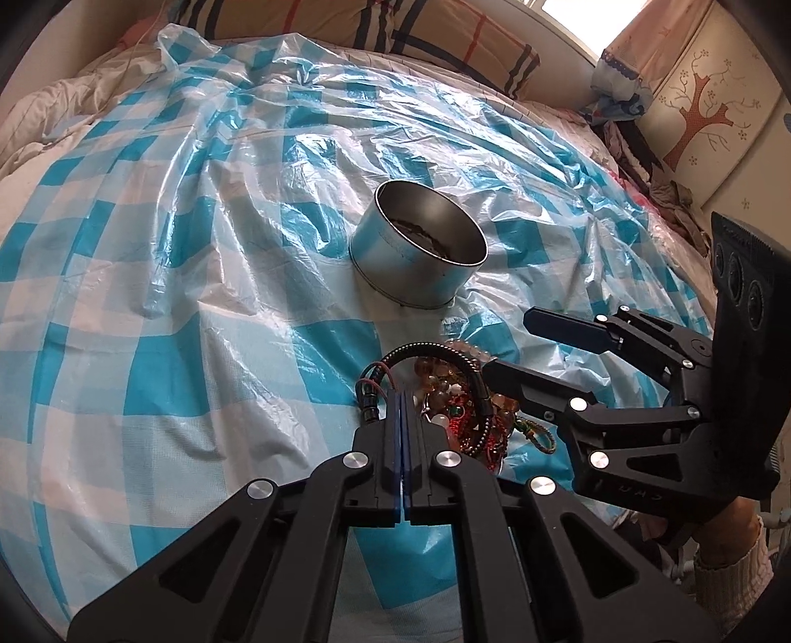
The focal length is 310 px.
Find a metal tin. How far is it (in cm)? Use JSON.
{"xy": [416, 246], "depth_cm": 18.8}
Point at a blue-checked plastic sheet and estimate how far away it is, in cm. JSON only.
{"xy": [191, 327], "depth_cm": 14.4}
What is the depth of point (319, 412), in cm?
14.1
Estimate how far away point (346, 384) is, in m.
0.172
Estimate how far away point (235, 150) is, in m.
0.241
